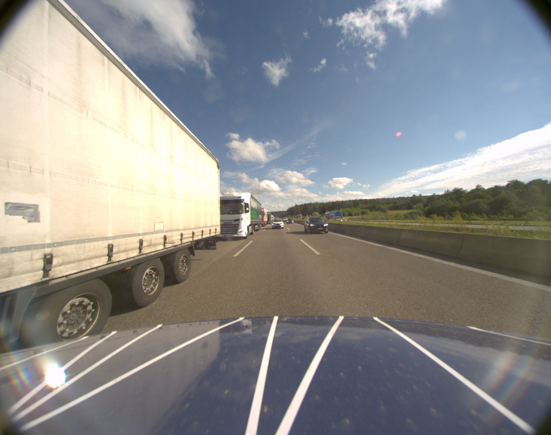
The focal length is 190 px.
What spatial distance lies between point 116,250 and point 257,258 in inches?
229

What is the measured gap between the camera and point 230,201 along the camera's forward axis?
14.6 metres

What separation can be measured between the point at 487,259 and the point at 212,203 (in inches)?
361

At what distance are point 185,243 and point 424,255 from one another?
364 inches

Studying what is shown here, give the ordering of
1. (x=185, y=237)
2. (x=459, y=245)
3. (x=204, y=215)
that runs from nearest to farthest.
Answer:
(x=185, y=237) < (x=204, y=215) < (x=459, y=245)

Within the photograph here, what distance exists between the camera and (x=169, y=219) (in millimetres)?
4195

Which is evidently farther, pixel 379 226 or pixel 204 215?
pixel 379 226

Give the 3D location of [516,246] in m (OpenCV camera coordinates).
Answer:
(6.66, 0.76, 5.38)

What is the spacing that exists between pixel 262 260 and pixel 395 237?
25.5ft

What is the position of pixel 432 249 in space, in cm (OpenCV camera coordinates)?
(657, 125, 818)

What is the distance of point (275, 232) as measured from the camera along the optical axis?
2264 centimetres

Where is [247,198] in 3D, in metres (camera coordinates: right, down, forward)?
(-2.39, -1.71, 15.71)

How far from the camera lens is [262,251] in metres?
9.99

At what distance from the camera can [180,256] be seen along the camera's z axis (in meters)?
4.75

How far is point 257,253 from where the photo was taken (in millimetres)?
9458

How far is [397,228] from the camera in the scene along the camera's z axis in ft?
38.0

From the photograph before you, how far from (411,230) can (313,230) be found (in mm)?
10021

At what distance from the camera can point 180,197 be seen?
15.4 ft

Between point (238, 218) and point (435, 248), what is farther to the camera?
point (238, 218)

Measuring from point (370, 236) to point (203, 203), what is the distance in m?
11.7

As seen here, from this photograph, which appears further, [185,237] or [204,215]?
[204,215]

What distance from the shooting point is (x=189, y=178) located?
5.16 m

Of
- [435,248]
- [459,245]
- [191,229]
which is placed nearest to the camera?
[191,229]
